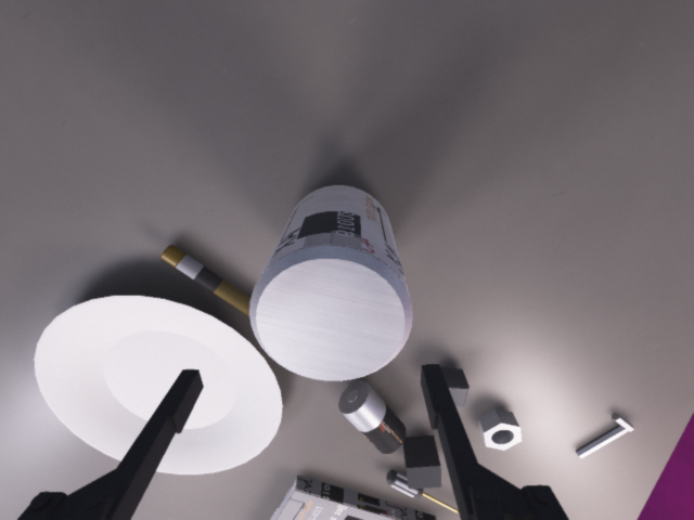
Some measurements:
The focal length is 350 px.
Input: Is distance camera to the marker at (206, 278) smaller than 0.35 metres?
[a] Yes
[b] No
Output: a
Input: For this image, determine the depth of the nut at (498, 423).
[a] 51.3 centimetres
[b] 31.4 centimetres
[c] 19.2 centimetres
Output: b
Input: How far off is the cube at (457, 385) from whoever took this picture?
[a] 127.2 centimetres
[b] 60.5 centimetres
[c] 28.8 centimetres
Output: c
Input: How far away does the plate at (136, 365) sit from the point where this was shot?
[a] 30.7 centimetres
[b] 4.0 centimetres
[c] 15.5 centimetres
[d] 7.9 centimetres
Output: a
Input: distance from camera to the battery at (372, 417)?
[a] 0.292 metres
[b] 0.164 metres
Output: a
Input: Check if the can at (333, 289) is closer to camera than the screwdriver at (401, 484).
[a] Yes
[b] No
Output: a
